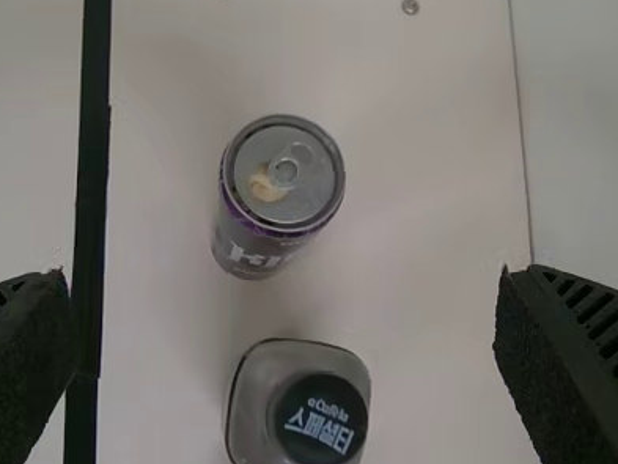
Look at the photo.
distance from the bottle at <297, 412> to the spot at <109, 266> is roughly 20.7 cm
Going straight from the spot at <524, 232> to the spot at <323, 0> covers 23.0 cm.
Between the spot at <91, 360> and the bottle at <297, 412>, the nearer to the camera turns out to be the bottle at <297, 412>.
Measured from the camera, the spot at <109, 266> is 40.0 cm away.
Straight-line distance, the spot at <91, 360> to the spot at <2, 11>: 24.1 cm.
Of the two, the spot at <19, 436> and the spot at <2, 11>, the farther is the spot at <2, 11>.
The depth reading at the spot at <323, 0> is 46.7 cm.
